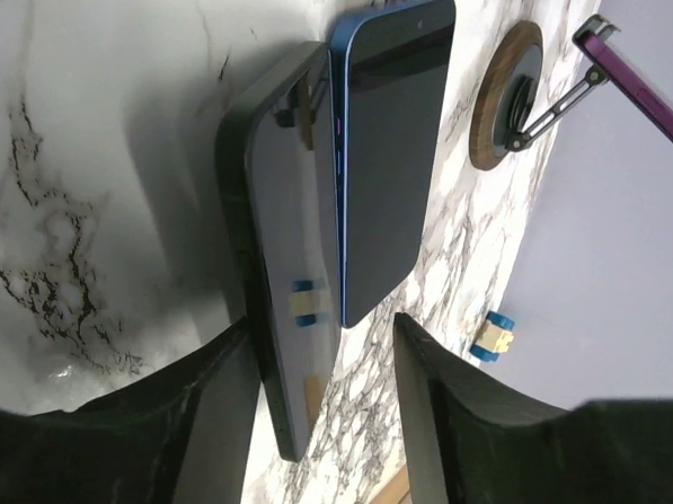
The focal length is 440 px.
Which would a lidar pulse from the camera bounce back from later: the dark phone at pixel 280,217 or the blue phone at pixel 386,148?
the blue phone
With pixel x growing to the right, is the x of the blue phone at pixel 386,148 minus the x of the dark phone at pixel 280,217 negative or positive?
positive
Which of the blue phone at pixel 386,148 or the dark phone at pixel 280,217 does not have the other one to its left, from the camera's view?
the dark phone
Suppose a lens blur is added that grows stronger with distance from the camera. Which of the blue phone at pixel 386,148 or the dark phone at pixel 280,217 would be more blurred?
the blue phone
